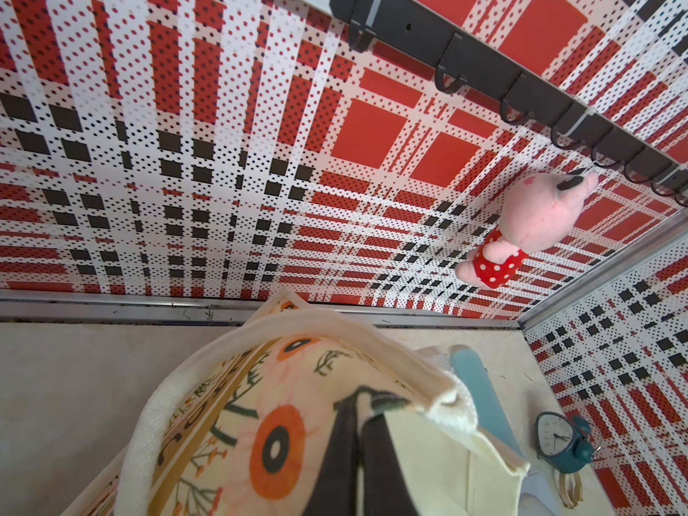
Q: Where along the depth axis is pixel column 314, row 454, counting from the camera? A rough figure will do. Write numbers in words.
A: ninety-nine millimetres
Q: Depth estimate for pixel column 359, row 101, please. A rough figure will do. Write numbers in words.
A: two hundred ninety-nine millimetres
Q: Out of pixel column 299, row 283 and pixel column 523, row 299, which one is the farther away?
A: pixel column 523, row 299
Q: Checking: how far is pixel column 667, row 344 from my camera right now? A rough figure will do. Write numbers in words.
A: five hundred sixty-six millimetres
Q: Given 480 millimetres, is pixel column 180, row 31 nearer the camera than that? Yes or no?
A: yes
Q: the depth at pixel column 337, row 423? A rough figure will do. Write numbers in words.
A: eighty-two millimetres
